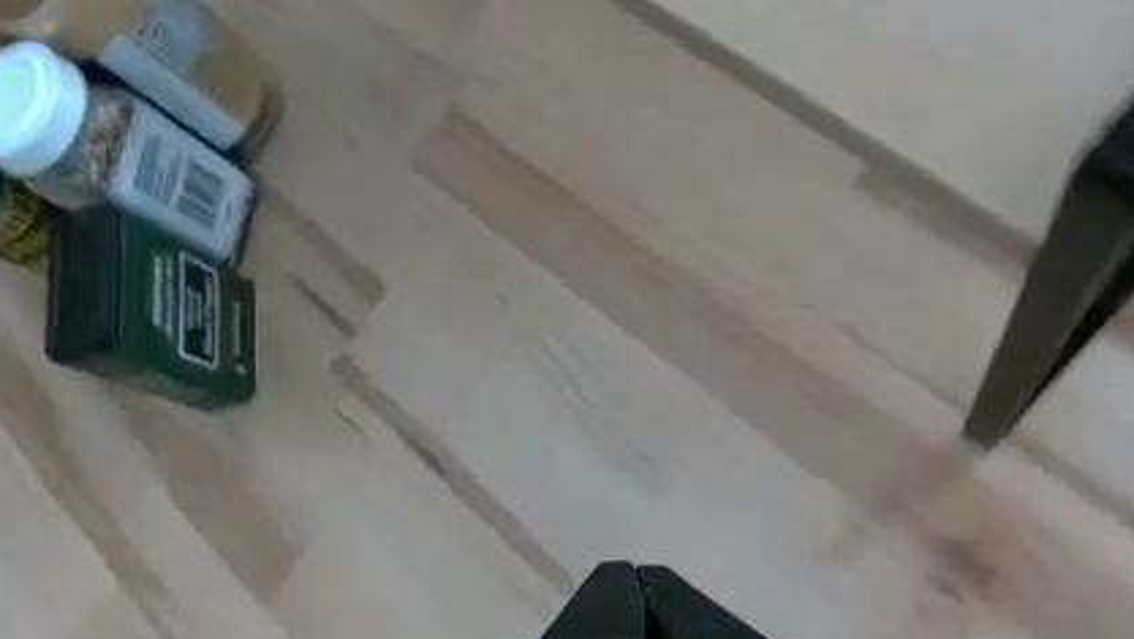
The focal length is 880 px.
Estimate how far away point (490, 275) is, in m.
0.348
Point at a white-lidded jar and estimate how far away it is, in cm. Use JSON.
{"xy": [63, 131], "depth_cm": 30.5}
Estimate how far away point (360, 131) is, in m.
0.385
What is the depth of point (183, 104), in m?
0.355
